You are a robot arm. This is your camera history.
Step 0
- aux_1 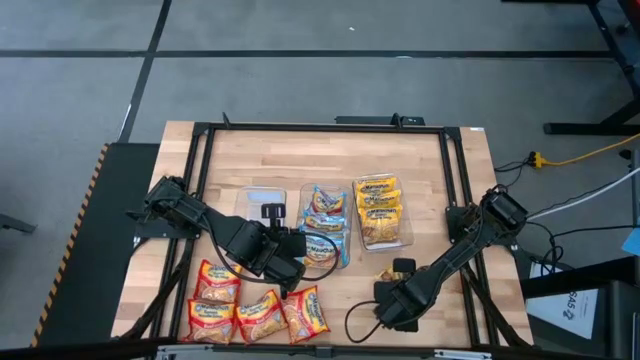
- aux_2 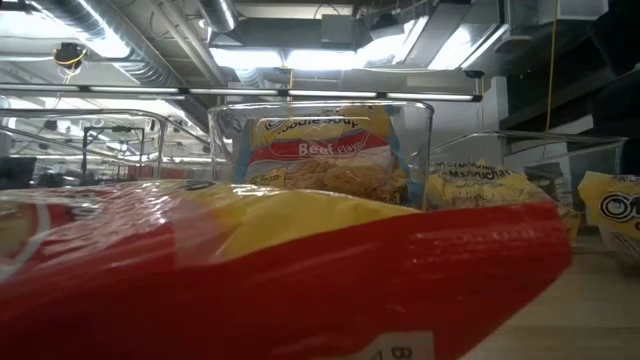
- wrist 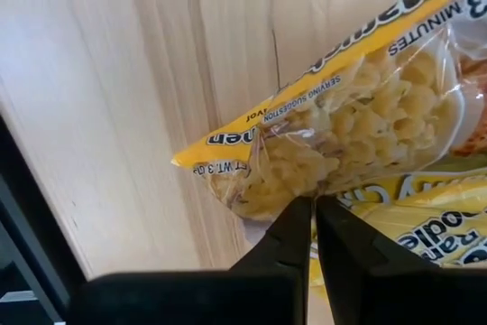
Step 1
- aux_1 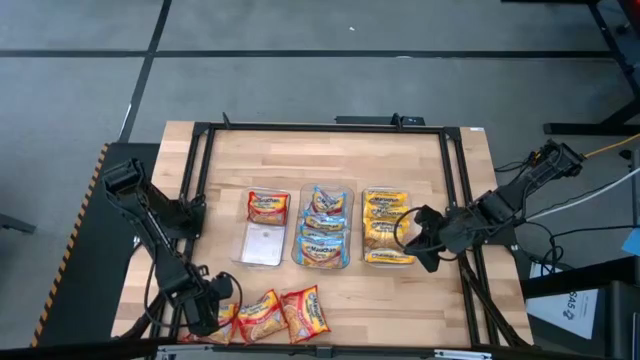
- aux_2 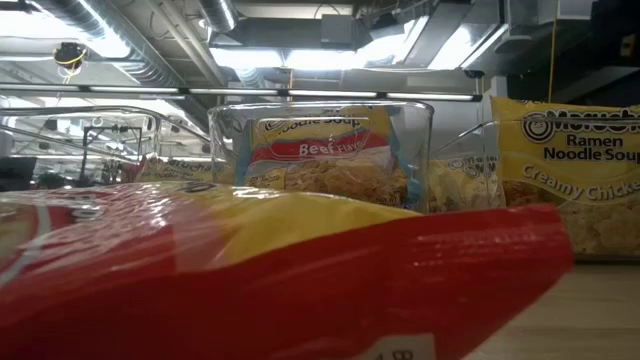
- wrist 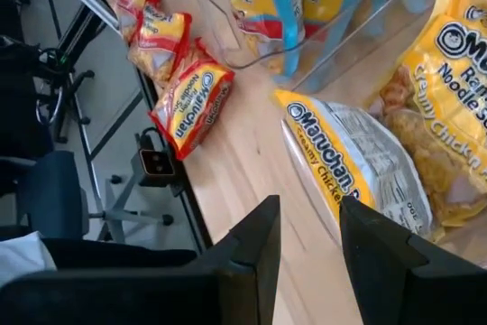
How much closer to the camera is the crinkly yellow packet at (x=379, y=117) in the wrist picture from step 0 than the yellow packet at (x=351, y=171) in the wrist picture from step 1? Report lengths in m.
0.084
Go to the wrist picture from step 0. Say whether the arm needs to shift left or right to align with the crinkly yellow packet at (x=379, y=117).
right
